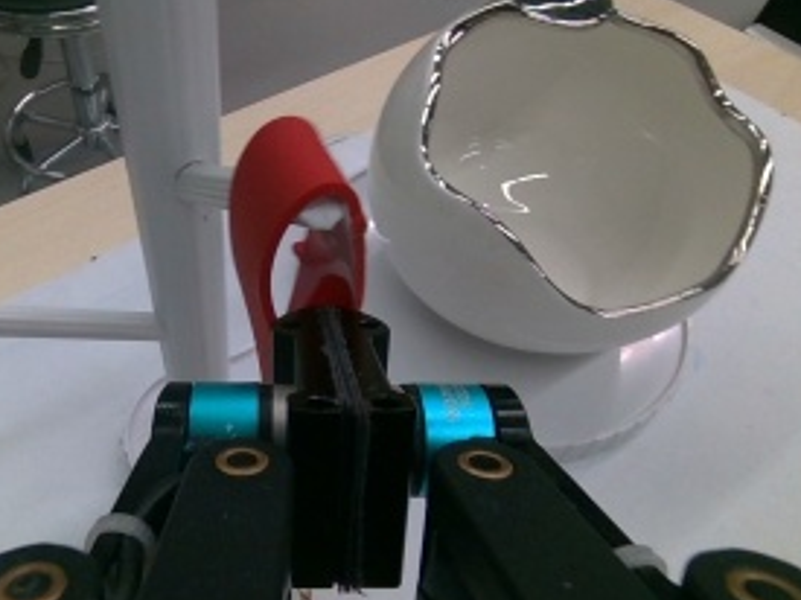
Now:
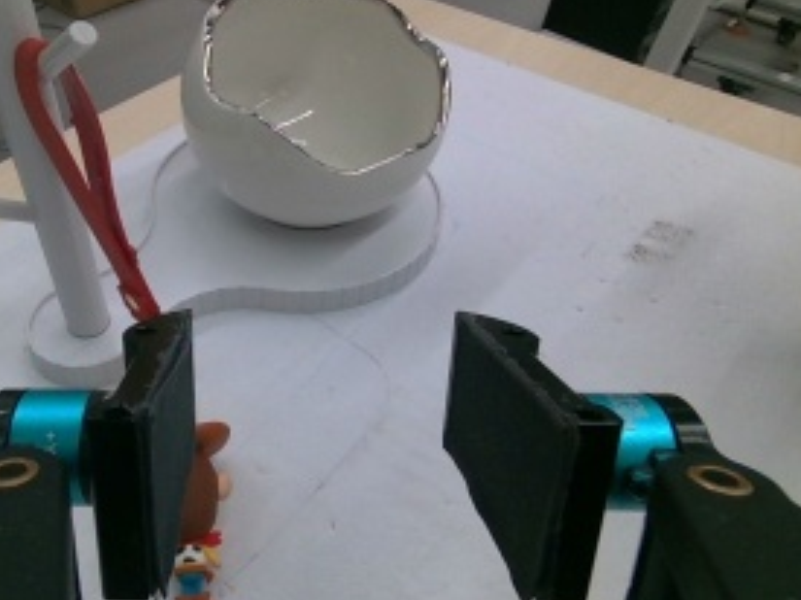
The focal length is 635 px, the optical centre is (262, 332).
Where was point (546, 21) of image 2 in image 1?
[760, 16]
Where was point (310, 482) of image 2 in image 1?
out of view
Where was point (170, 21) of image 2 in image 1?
out of view
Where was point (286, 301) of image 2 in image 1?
hidden
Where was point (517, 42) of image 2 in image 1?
[791, 79]
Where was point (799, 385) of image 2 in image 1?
out of view
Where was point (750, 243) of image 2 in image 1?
out of view
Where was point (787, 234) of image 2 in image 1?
out of view
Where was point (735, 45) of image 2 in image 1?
out of view
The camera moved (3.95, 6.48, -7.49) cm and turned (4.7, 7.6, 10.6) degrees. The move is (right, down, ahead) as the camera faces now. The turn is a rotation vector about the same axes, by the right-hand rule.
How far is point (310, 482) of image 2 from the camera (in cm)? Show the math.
In image 1: out of view, so can't triangulate
Estimated depth ≈ 25.8 cm
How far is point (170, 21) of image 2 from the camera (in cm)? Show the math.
In image 1: out of view, so can't triangulate
Estimated depth ≈ 200.7 cm
